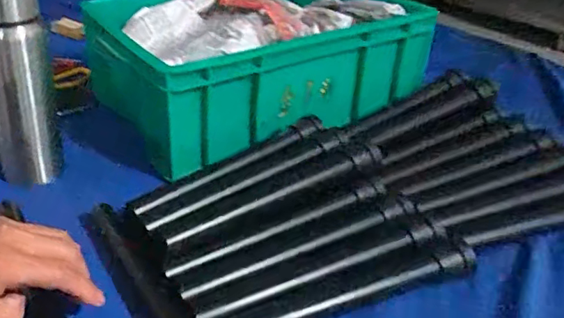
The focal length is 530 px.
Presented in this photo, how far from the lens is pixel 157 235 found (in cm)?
47.5

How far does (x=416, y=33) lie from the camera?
2.319 feet

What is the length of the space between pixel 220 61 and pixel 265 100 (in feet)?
0.316

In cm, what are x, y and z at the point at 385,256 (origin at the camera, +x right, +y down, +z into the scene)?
(8.6, 8.2, 50.5)

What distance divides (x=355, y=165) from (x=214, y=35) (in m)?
0.238

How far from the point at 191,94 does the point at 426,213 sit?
25.9cm

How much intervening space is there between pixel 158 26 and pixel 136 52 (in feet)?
0.582

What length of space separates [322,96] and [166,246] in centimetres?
29.6

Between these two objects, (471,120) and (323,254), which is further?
(471,120)

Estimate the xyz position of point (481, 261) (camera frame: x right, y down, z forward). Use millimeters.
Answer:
(167, 85, 517)

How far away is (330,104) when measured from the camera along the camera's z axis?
68.5 centimetres

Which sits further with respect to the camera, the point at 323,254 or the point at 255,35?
the point at 255,35

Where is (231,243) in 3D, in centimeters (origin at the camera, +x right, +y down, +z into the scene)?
(-4.8, 7.5, 49.0)

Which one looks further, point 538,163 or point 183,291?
point 538,163

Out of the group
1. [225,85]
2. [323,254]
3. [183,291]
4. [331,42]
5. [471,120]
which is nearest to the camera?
[183,291]

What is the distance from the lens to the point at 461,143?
0.670 metres

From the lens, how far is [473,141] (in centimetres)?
67.0

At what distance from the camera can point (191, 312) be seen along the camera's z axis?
0.432 m

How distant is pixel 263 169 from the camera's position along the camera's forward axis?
1.811ft

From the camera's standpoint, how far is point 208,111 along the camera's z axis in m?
0.577

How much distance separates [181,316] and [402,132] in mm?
357

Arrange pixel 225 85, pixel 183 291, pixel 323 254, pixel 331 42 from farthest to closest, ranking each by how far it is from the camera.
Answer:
pixel 331 42 > pixel 225 85 > pixel 323 254 > pixel 183 291

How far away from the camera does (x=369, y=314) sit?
45.6 cm
